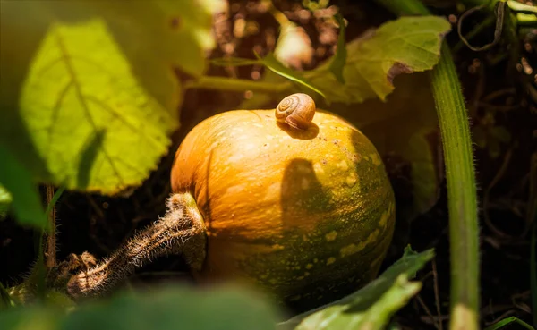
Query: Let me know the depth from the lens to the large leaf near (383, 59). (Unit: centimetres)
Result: 60.5 cm
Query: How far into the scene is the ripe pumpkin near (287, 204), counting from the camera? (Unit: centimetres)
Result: 54.7 cm
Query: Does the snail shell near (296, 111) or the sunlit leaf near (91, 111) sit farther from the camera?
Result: the snail shell
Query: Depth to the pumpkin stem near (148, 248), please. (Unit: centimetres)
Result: 57.5 cm
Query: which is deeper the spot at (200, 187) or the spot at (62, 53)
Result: the spot at (200, 187)
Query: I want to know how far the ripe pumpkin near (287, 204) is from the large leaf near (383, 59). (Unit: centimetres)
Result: 11.9 cm
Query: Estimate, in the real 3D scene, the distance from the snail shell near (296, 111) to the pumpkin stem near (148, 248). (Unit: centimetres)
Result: 11.6 cm
